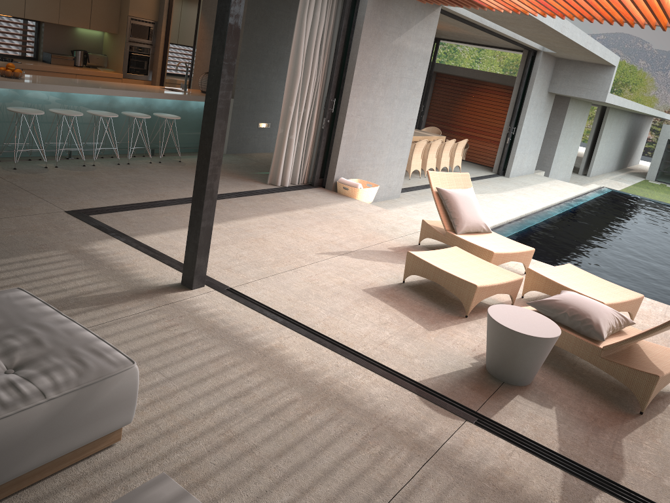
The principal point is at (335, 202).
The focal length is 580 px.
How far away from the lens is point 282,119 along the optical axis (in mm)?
7710

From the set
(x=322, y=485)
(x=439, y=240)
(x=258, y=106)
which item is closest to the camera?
(x=322, y=485)

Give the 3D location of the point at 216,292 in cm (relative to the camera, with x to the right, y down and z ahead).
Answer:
(-87, 65, 423)

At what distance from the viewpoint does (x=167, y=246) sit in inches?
196

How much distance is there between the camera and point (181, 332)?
3.57m

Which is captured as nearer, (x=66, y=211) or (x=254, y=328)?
(x=254, y=328)

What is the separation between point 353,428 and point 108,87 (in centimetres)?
614

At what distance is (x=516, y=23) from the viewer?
986cm

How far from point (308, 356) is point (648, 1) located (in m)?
4.26

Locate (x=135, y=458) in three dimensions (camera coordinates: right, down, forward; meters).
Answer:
(-0.85, 1.09, 2.46)

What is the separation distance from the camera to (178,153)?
816 cm

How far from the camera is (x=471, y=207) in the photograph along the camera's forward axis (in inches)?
249

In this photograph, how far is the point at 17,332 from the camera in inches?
98.4

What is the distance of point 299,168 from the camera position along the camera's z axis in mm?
8087

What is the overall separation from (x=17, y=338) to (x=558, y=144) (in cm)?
1825

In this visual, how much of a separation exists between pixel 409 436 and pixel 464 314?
1919 mm

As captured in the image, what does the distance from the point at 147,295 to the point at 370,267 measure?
2.18m

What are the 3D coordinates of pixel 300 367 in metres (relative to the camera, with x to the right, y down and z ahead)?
(-0.20, 0.97, 3.43)

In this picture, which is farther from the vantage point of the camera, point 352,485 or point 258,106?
point 258,106

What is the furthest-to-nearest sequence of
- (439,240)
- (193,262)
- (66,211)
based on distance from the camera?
1. (439,240)
2. (66,211)
3. (193,262)

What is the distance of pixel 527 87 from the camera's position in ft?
48.4

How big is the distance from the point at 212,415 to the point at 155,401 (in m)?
0.30

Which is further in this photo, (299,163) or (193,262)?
(299,163)
